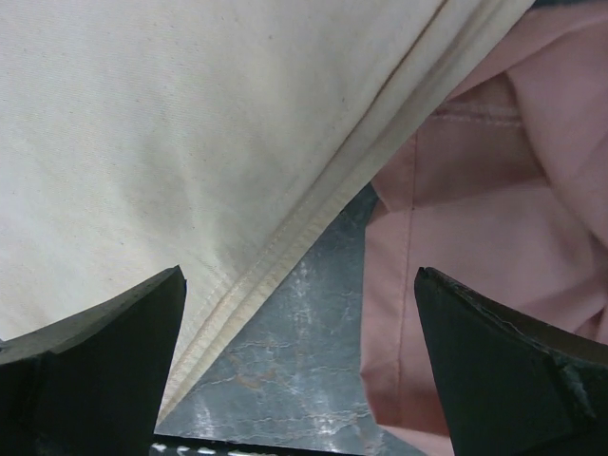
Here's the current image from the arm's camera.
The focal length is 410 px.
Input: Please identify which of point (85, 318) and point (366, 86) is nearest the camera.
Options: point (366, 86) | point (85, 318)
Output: point (85, 318)
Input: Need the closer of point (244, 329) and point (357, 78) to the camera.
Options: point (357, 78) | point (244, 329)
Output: point (357, 78)
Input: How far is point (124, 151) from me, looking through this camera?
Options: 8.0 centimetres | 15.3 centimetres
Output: 15.3 centimetres
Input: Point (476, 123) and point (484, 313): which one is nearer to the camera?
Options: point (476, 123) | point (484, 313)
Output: point (484, 313)
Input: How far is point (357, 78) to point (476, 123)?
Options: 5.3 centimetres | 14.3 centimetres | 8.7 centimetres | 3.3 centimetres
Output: 5.3 centimetres
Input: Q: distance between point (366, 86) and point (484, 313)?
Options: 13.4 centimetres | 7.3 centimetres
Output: 7.3 centimetres
